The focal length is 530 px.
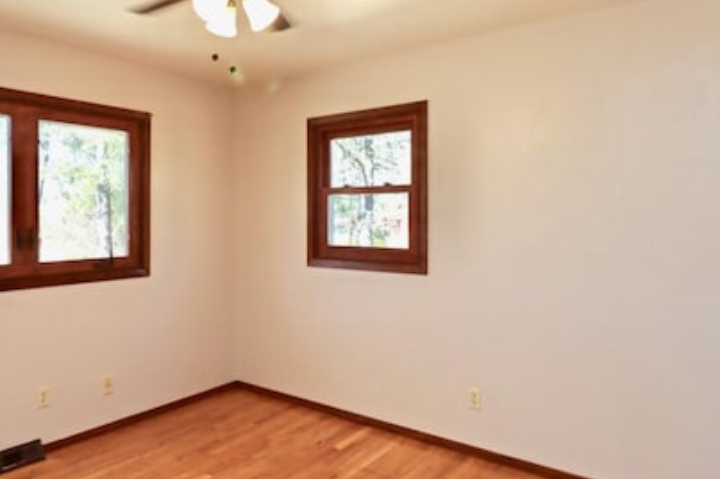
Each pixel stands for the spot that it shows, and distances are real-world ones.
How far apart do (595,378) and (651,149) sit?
118cm

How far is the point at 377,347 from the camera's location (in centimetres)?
366

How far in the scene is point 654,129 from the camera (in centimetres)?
276

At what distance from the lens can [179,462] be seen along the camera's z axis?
9.82 feet

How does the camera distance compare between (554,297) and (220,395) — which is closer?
(554,297)

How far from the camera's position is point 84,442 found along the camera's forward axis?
317 cm

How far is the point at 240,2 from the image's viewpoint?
2055 mm

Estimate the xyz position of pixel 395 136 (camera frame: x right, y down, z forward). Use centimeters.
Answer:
(22, -69, 359)

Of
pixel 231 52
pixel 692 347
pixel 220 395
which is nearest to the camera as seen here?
pixel 692 347

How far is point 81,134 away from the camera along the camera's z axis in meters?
3.18

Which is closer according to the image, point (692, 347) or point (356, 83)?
point (692, 347)

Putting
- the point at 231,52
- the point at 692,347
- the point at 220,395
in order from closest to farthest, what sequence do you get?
the point at 692,347
the point at 231,52
the point at 220,395

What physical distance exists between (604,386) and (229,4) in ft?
8.41

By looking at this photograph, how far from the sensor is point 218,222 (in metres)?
4.18

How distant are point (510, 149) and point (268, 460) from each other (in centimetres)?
225

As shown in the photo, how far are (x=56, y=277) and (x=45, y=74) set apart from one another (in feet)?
4.05

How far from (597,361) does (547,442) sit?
533mm

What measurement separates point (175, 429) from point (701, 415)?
291cm

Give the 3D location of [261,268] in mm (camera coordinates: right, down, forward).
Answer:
(-807, 234, 4211)

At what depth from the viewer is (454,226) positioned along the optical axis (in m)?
3.32

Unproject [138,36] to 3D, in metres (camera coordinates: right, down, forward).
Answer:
(-1.30, -1.18, 2.90)

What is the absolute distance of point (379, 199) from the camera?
368 centimetres
